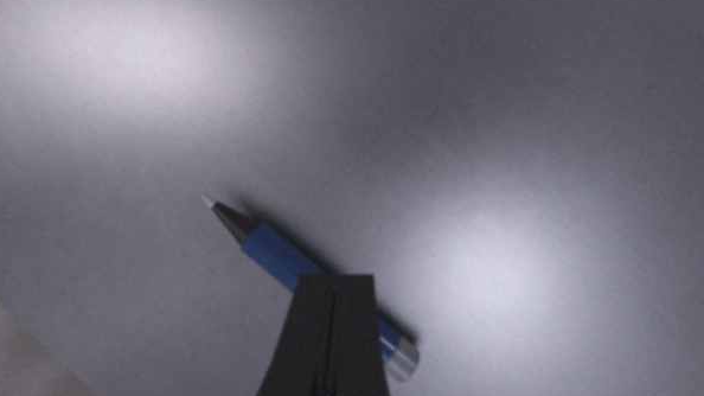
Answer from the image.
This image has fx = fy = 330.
<question>Tell me the horizontal and vertical moves to align the end effector with the spot at pixel 448,183.</question>
<answer>right by 46 mm, up by 10 mm</answer>
<question>Tell me the horizontal and vertical moves to align the end effector with the spot at pixel 645,122.</question>
<answer>right by 112 mm, up by 42 mm</answer>
<question>Relative to my fingertips, how far to the side is the marker?</question>
<answer>left by 29 mm</answer>
<question>For the spot at pixel 19,191, what's the left/right correction for the gripper?</question>
<answer>left by 231 mm</answer>
